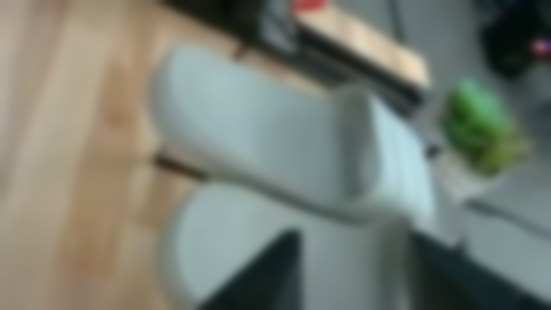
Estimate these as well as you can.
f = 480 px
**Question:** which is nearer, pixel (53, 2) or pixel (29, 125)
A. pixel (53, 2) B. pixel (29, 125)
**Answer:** B

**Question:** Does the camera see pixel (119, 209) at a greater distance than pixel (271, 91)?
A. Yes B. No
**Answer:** A

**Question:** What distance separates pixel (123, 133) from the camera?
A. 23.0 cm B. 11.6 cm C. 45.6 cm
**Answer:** C

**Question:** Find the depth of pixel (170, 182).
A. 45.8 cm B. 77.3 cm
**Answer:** A

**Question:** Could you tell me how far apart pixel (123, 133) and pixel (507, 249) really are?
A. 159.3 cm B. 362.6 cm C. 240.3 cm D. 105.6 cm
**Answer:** C

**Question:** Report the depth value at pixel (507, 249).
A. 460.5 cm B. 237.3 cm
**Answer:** B

